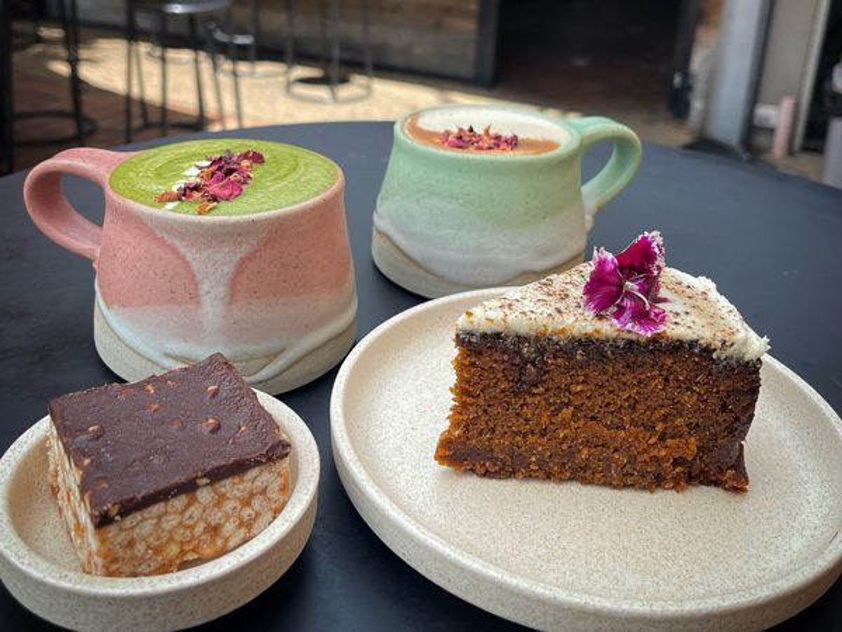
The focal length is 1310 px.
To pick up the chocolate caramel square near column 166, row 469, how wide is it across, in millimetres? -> 58 millimetres.
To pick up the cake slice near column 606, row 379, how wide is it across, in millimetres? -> 86 millimetres.
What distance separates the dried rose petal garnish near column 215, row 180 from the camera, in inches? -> 19.2 inches.
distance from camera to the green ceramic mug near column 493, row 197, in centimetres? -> 53.6 centimetres.
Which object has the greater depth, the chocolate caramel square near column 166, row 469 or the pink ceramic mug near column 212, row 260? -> The pink ceramic mug.
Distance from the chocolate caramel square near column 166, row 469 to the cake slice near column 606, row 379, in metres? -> 0.166 metres.
